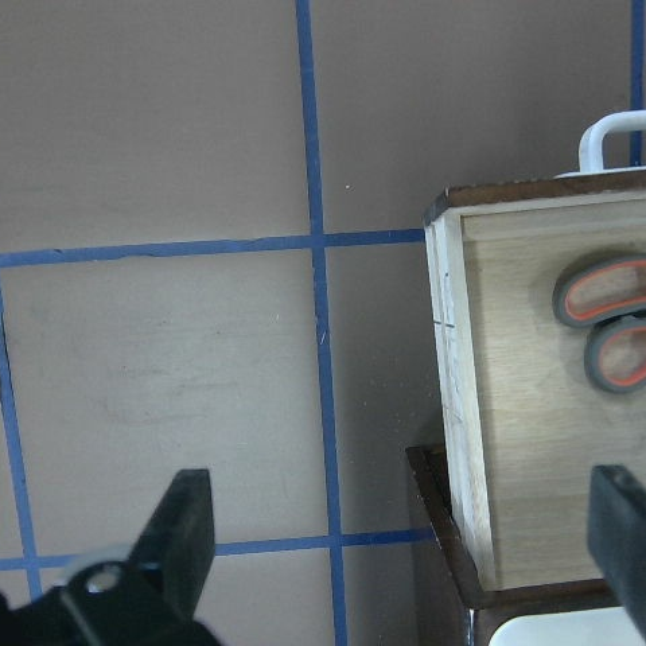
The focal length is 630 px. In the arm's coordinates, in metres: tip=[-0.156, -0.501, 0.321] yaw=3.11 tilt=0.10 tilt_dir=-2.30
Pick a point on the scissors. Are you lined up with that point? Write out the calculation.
Scissors: pixel (642, 303)
Going straight down, the gripper lands at: (354, 317)
Offset right in the image: about 0.159 m
Offset up in the image: about 0.019 m
Image right, in the arm's axes = (cos(yaw), sin(yaw)) = (cos(3.11), sin(3.11)) = (-1.000, 0.032)
Image up, in the arm's axes = (-sin(yaw), cos(yaw)) = (-0.032, -1.000)
Move = offset right * image right + offset up * image up = 0.159 * (-1.000, 0.032) + 0.019 * (-0.032, -1.000) = (-0.160, -0.014) m
New position = tip + move = (-0.156, -0.501) + (-0.160, -0.014) = (-0.316, -0.515) m
Length of the move = sqrt((-0.160)^2 + (-0.014)^2) = 0.161 m
Lined up (within 0.02 m)? 0.161 >= 0.02, so no
